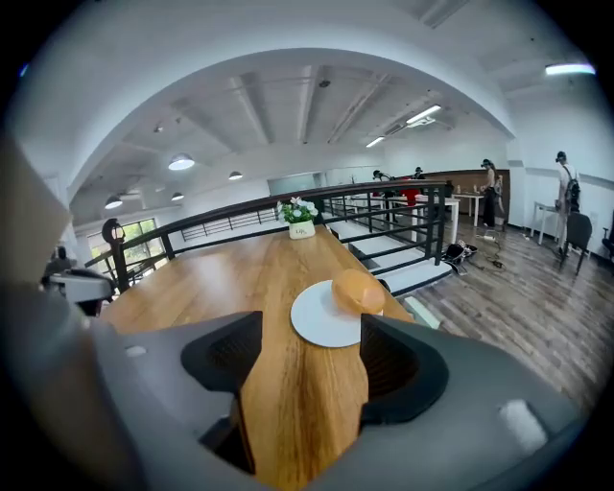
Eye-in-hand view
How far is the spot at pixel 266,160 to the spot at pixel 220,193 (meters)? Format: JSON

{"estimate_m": 2.42}

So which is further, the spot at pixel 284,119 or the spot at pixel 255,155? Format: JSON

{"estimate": "spot at pixel 255,155"}

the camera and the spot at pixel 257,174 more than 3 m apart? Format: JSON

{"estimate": true}

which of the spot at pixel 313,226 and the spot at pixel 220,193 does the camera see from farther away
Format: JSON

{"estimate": "spot at pixel 220,193"}

